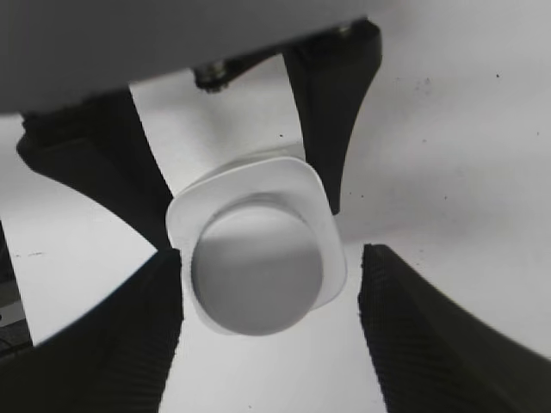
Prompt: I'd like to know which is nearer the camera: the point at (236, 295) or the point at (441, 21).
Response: point at (236, 295)

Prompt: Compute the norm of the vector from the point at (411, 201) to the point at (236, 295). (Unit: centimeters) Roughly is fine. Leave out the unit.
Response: 15

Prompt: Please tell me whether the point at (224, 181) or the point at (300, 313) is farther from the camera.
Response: point at (224, 181)

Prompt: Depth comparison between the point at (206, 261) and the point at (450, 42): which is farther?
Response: point at (450, 42)

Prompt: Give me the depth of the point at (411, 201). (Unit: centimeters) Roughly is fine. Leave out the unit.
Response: 24

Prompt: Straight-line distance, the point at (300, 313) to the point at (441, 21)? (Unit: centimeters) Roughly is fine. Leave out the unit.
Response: 19

